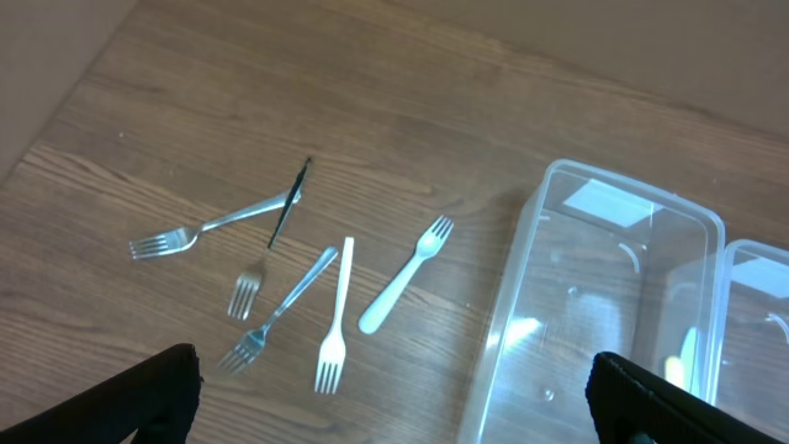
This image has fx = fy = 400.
Input: In this picture, the white plastic fork at 333,347 is left of the gripper or right?
Output: left
Input: Looking down the gripper's axis, how far ahead of the tips is the white plastic fork at 333,347 (centimeters)?
Output: approximately 25 centimeters
